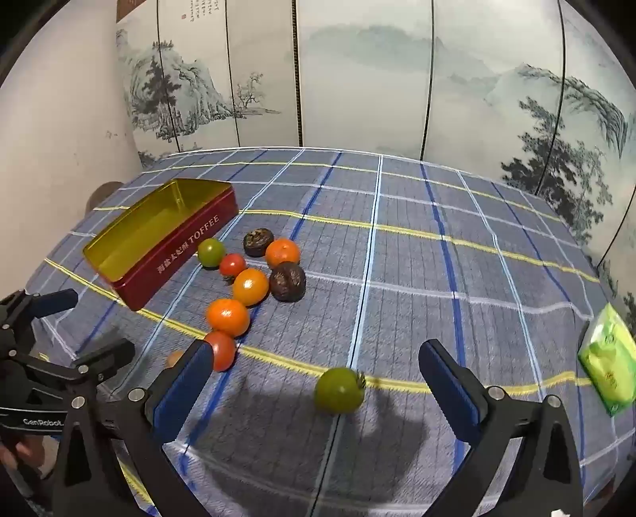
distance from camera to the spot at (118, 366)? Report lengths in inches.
The depth is 4.3 inches.
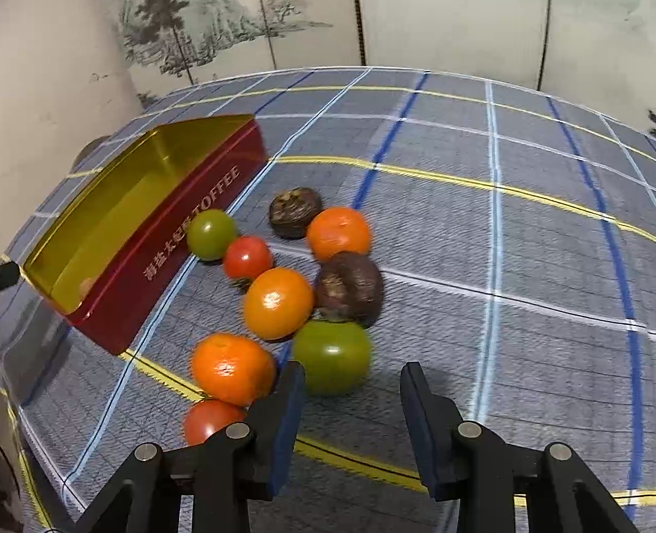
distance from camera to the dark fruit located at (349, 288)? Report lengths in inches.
The depth is 6.1 inches.
